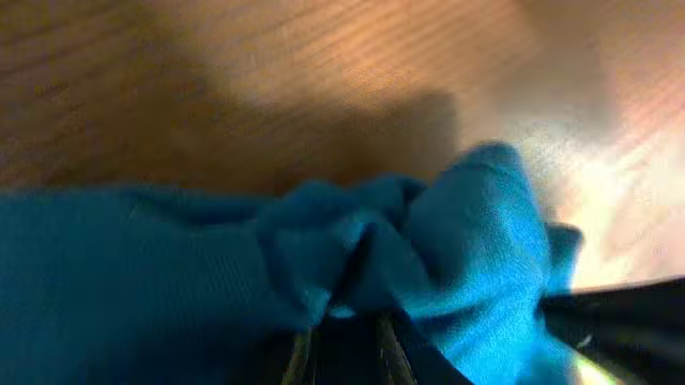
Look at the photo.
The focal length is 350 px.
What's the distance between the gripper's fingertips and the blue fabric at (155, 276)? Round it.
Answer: 5 cm
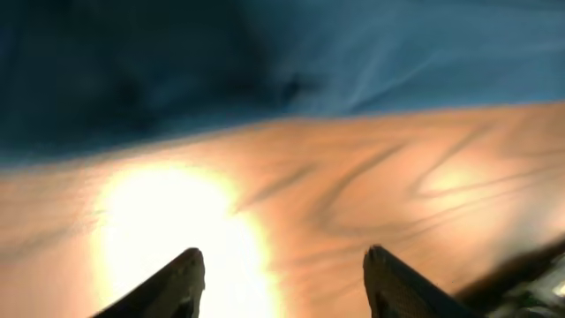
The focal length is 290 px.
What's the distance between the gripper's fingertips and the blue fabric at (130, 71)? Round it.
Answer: 11 cm
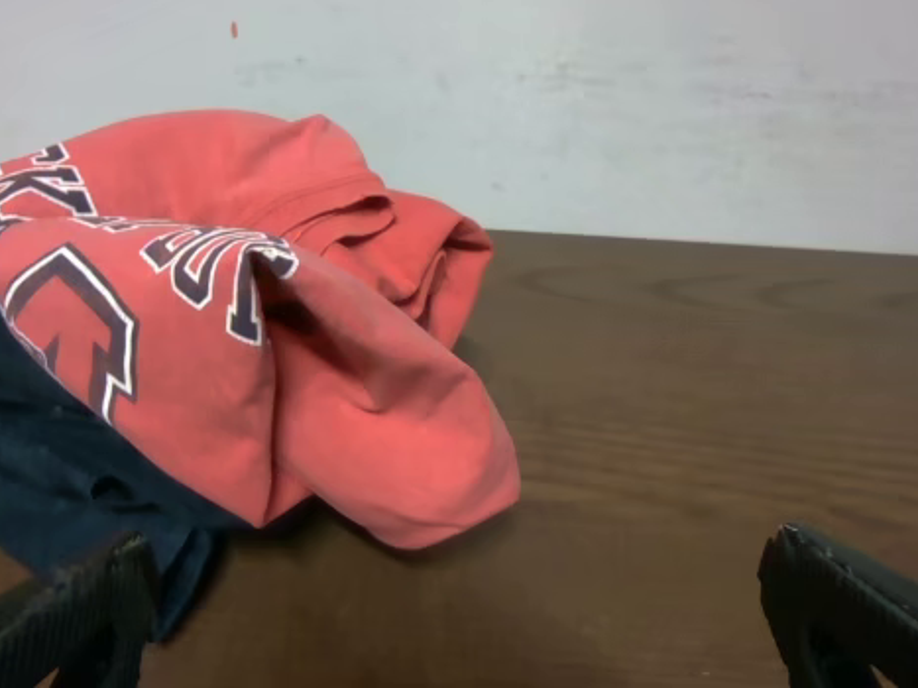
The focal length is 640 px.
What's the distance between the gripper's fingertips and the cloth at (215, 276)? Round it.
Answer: 13 cm
